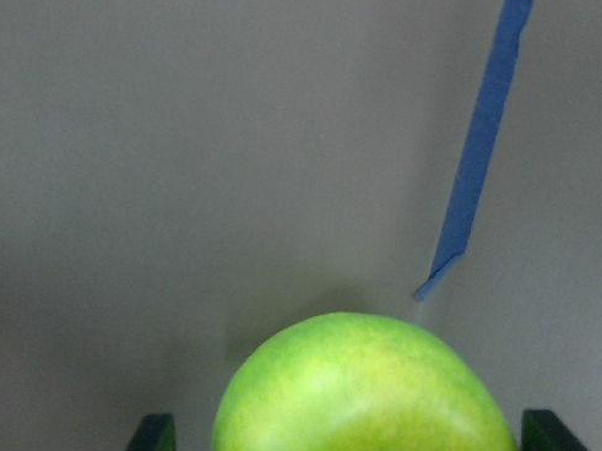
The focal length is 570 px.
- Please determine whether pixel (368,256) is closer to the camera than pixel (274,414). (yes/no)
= no
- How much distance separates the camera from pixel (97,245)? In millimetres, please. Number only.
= 172
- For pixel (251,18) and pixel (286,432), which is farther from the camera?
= pixel (251,18)
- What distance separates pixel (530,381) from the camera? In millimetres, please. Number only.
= 197
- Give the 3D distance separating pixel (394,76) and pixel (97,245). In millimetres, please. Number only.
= 105
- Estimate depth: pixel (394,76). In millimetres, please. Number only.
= 178
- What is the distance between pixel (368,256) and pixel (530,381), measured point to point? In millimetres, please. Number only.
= 74
